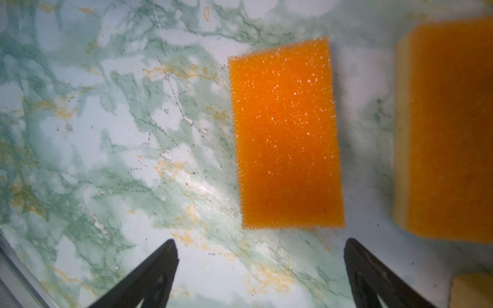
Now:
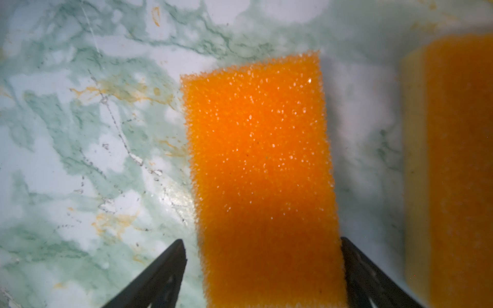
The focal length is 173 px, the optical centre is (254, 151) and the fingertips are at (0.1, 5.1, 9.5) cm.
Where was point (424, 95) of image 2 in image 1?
[409, 68]
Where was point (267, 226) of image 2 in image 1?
[287, 163]
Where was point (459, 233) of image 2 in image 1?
[430, 171]
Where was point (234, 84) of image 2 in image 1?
[265, 62]
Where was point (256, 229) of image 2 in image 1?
[279, 166]
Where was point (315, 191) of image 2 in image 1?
[323, 138]
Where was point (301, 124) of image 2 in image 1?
[314, 90]
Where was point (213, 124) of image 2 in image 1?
[250, 91]
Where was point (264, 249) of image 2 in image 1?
[282, 178]
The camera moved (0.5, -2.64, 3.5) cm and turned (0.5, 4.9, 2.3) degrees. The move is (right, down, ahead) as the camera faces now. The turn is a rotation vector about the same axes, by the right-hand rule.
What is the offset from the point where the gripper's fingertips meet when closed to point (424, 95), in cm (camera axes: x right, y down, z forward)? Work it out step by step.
Same point in image 1: (409, 68)
Lens distortion: small
Corrected for the turn = (409, 68) rotated by (-0.5, -4.9, -2.3) degrees = (381, 70)
Shift in x = 381 - 424 = -43 px
Pixels from centre = 381 - 254 = 127 px
Depth = (focal length · move right - pixels from centre · move ahead) / shift = (173 · 0.5 - 127 · 3.5) / (-43) = (86.5 - 444.5) / (-43) = -358 / (-43) = 8.3 cm
Right of the camera ≈ 8.2 cm
Down from the camera ≈ -2.5 cm
Offset = (right, down, depth) - fingertips = (8.2, -2.5, 8.3) - (0.1, 5.1, 9.5) = (8.1, -7.6, -1.2) cm
Would closing now pinch that exact spot? no
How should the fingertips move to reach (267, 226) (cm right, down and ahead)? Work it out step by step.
Same point in image 1: (287, 163)
Lens distortion: small
Corrected for the turn = (287, 163) rotated by (-0.5, -4.9, -2.3) degrees = (272, 163)
Shift in y = 163 - 226 = -63 px
Pixels from centre = 163 - 151 = 12 px
Depth = (focal length · move down - pixels from centre · move ahead) / shift = (173 · (-2.64) - 12 · 3.5) / (-63) = (-456.72 - 42) / (-63) = -498.72 / (-63) = 7.9 cm
Right of the camera ≈ 0.6 cm
Down from the camera ≈ 3.2 cm
Offset = (right, down, depth) - fingertips = (0.6, 3.2, 7.9) - (0.1, 5.1, 9.5) = (0.5, -1.9, -1.6) cm
Would closing now pinch that exact spot? no
